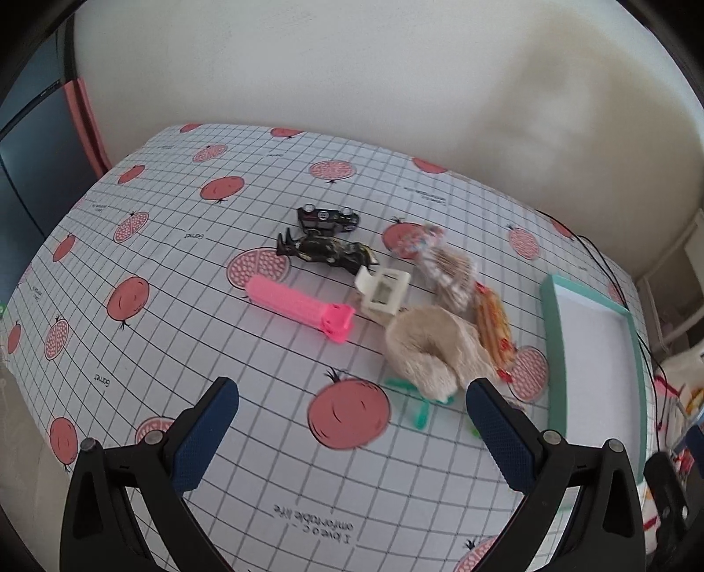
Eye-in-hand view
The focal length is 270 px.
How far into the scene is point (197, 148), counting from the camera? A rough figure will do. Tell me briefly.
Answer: The distance from the camera to point (197, 148) is 438 mm.
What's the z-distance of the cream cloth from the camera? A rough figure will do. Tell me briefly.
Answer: The cream cloth is at a depth of 220 mm.
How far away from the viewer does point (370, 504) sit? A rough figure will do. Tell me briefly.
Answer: Looking through the camera, point (370, 504) is about 181 mm away.
